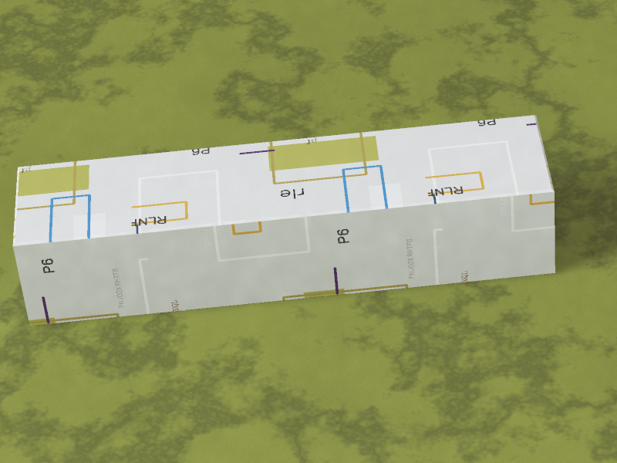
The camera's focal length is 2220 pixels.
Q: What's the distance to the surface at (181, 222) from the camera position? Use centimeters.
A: Approx. 78.1 centimetres.
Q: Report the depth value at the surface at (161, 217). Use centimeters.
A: Approx. 78.4 centimetres.
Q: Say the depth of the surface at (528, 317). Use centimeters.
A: Approx. 78.8 centimetres.
